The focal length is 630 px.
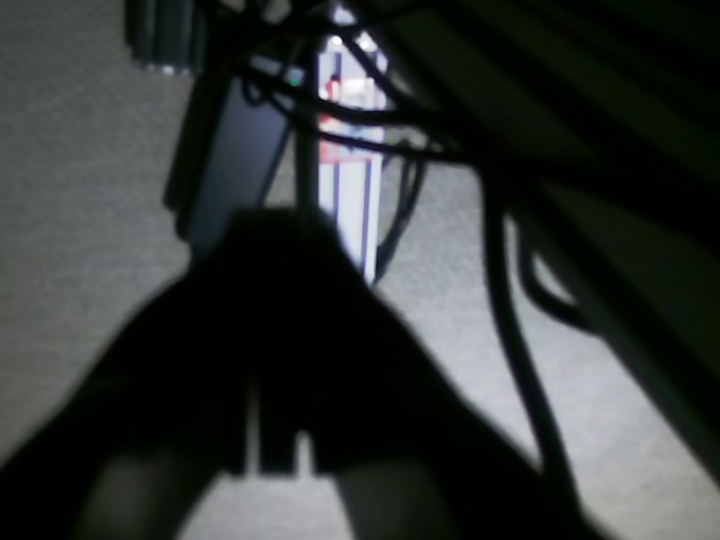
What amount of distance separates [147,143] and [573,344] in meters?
0.623

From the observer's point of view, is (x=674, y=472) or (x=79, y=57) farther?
(x=674, y=472)

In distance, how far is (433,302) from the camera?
82.3 centimetres

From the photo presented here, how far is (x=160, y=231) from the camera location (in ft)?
2.272

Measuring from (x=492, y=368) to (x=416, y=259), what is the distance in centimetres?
22.4

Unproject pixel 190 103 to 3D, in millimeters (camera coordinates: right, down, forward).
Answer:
(-172, -167, 624)

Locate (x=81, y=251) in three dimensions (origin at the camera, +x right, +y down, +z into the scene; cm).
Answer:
(-31.9, -2.2, 68.7)

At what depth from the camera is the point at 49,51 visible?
0.570m

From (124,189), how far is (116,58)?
5.37 inches

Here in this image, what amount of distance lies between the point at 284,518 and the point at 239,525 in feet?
0.247

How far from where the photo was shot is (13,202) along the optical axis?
2.105ft

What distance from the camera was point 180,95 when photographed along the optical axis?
2.026 ft

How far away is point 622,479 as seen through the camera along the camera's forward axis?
3.584 feet

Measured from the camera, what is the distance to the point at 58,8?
554 millimetres

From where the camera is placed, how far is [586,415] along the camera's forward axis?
0.992 m

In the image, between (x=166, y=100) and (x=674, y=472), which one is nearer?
(x=166, y=100)

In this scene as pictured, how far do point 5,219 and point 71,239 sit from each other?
7.2 centimetres

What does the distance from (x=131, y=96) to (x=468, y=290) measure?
46.5 cm

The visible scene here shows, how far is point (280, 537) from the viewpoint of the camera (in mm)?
1022

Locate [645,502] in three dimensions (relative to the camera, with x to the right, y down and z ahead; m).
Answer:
(0.492, 0.407, 1.141)
